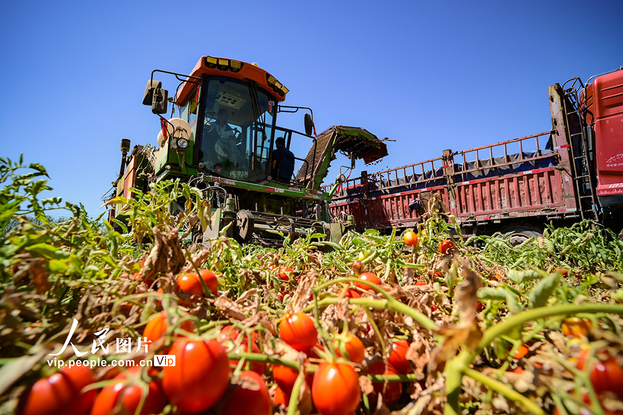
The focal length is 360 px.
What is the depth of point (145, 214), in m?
0.418
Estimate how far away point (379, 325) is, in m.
0.345
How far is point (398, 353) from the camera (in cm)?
34.3
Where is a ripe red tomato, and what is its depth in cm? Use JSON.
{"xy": [196, 375], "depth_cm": 28.4}
